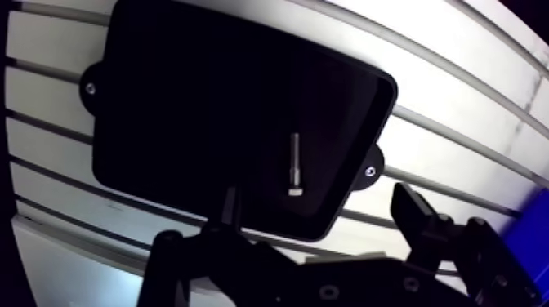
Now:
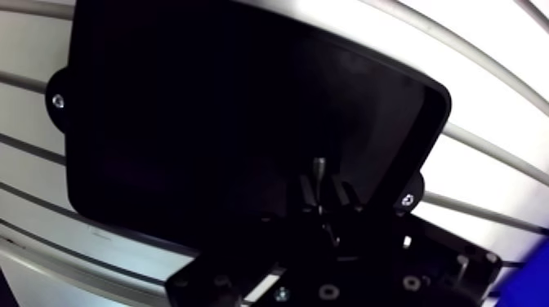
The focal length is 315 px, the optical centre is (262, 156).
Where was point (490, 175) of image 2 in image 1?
[446, 154]
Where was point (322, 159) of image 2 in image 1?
[296, 134]
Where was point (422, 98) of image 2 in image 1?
[376, 86]
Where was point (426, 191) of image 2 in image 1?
[387, 165]
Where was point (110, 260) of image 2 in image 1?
[121, 230]
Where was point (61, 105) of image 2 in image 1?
[93, 92]
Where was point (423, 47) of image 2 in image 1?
[375, 47]
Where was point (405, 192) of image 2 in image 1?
[367, 164]
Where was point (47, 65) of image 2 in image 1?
[82, 60]
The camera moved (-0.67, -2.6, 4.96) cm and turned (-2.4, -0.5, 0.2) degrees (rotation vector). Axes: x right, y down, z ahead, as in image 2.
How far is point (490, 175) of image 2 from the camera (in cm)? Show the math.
In image 1: (446, 154)
Lens distortion: too large to triangulate
Estimated depth ≈ 18.7 cm
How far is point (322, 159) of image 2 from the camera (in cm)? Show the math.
In image 1: (296, 134)
Lens distortion: small
With the camera's turn undone = (296, 134) rotated by (2.4, 0.5, -0.2) degrees = (299, 121)
Parallax in y = 121 - 159 = -38 px
Pixels from centre = 121 - 156 = -35 px
Depth = (focal length * move down - pixels from centre * move ahead) / parallax = (315 * (-2.6) - (-35) * 4.96) / (-38) = (-819 - (-173.6)) / (-38) = -645.4 / (-38) = 17.0 cm
